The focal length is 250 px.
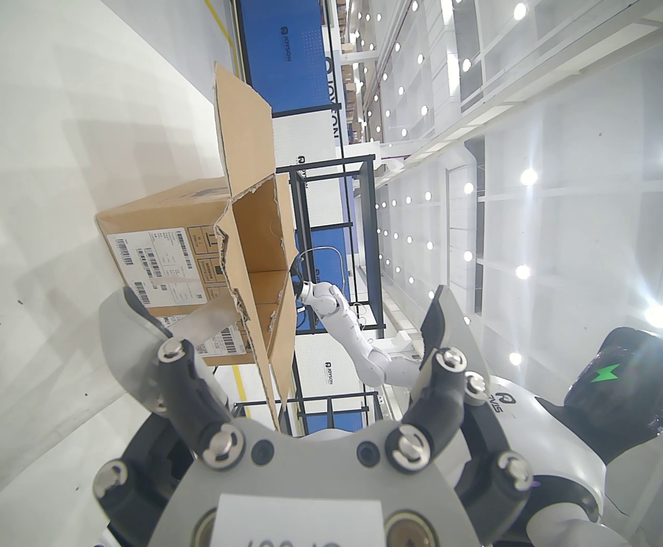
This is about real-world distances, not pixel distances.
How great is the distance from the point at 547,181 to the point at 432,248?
103.27 inches

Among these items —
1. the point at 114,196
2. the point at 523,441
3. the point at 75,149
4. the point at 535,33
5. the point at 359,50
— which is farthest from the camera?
the point at 359,50

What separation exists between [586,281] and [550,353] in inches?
50.49

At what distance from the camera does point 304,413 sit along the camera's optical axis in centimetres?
371.2

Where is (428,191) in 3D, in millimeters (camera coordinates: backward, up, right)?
(-5869, 2064, 2681)

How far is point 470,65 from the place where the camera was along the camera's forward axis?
4006mm

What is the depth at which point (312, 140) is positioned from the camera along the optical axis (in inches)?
119.21

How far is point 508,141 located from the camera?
160.39 inches

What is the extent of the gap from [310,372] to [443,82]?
565.9 centimetres

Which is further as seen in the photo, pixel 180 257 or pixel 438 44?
pixel 438 44

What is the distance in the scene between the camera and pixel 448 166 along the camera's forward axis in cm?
517.6

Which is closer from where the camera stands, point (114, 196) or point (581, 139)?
point (114, 196)

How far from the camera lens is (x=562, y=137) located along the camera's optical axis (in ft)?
10.860

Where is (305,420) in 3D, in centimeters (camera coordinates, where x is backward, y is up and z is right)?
(-373.7, -217.1, -17.5)

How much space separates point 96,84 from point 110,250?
0.670 ft

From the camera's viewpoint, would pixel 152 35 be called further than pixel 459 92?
No

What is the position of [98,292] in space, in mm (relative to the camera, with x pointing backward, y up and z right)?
(-263, -16, -241)

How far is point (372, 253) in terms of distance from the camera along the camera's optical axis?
124.1cm

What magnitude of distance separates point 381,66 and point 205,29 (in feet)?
17.695

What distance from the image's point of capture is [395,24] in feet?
15.782

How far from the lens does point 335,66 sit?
2.814m

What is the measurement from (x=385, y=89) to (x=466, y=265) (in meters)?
4.916

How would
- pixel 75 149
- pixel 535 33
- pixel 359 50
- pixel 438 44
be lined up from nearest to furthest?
pixel 75 149 → pixel 535 33 → pixel 438 44 → pixel 359 50
